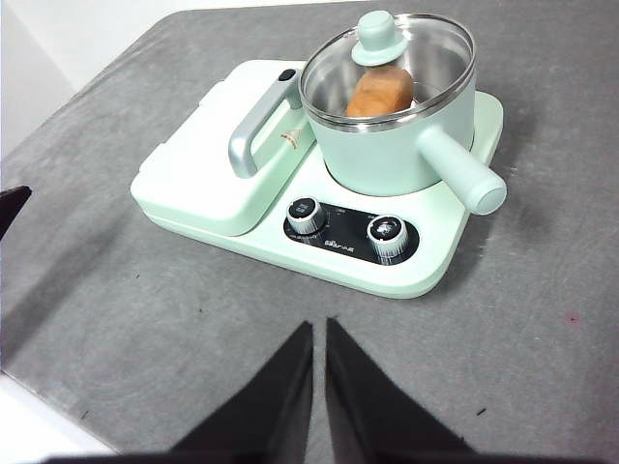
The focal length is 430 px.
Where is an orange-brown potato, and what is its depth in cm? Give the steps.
Location: (383, 91)
Edge pixels: (354, 94), (413, 86)
Span in the image = √((413 - 354)² + (94 - 86)²) = 60 px
Real span ≈ 5.3 cm
Depth = focal length · real span / span in the image = 430 · 5.3 / 60 = 38.0 cm
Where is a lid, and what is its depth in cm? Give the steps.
Location: (428, 45)
Edge pixels: (303, 71), (473, 71)
Span in the image = 473 - 303 = 170 px
Real span ≈ 14.9 cm
Depth = focal length · real span / span in the image = 430 · 14.9 / 170 = 37.7 cm
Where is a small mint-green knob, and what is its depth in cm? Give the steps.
Location: (381, 43)
Edge pixels: (359, 38), (404, 38)
Span in the image = 404 - 359 = 45 px
Real span ≈ 3.9 cm
Depth = focal length · real span / span in the image = 430 · 3.9 / 45 = 37.3 cm
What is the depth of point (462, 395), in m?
0.340
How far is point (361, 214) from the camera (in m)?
0.406
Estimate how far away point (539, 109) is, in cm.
50.4
